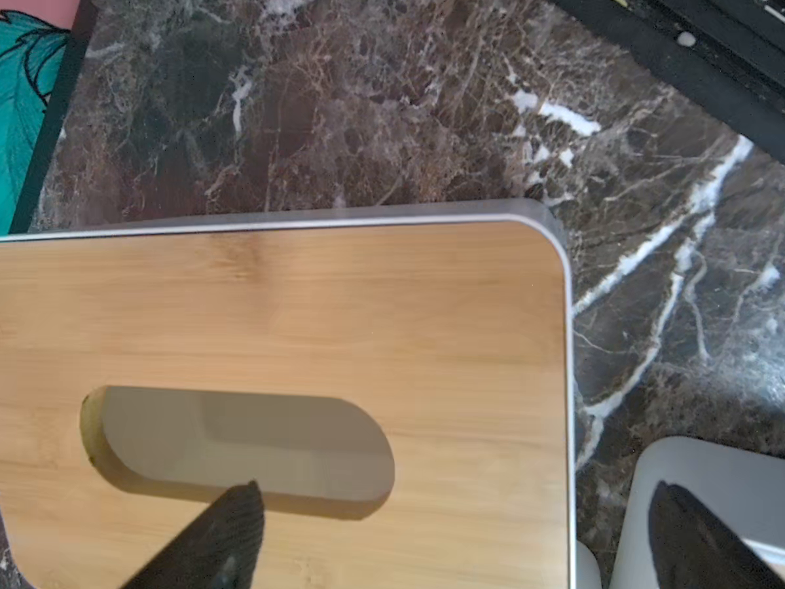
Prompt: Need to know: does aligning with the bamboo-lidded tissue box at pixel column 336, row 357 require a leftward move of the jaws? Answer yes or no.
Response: yes

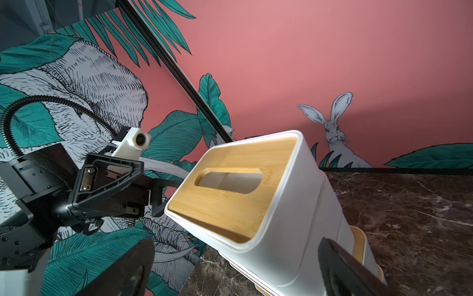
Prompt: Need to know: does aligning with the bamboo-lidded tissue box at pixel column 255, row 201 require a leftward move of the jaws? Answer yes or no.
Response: no

